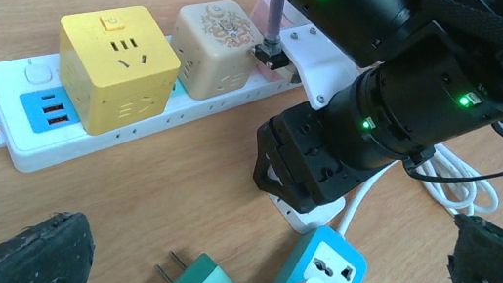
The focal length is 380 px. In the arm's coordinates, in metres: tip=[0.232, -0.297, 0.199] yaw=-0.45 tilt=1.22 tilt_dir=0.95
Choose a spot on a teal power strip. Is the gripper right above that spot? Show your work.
Teal power strip: pixel (296, 270)
Spot straight below the gripper: below the image
Error right in the image ≈ 0.093 m
Error up in the image ≈ 0.052 m
Image right, in the arm's axes = (cos(yaw), sin(yaw)) = (cos(-0.45), sin(-0.45)) = (0.900, -0.435)
Image up, in the arm's axes = (-sin(yaw), cos(yaw)) = (0.435, 0.900)
Move = error right · image right + error up · image up = 0.093 · (0.900, -0.435) + 0.052 · (0.435, 0.900) = (0.106, 0.006) m
New position = tip + move = (0.232, -0.297) + (0.106, 0.006) = (0.338, -0.291) m
Distance to move = √(0.106² + 0.006²) = 0.106 m
Lined up (within 0.02 m)? 0.106 ≥ 0.02, so no
